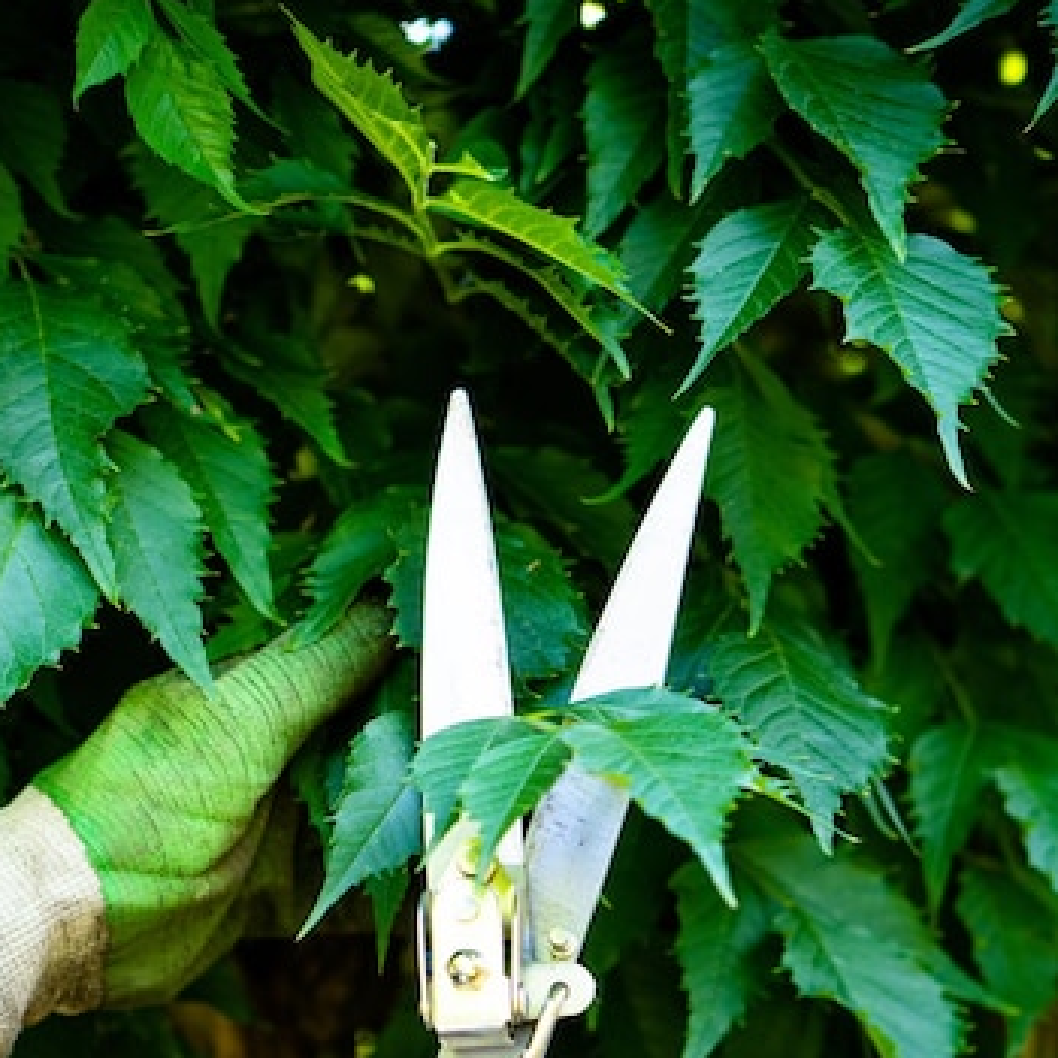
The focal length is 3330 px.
Estimate the actual length of the metal blade at (603, 669).
a. 1.043m
b. 0.287m
c. 0.151m
d. 0.547m
c
Which one is less deep in the scene, the green leaf at (869, 974) or the pruning shears at (482, 926)?
a. the green leaf
b. the pruning shears
b
How far should the jaws open to grab the metal blade at (603, 669)?
a. 0.044m
b. 0.022m
b
camera to the metal blade at (603, 669) distance pls
a. 0.875m
b. 1.450m
a
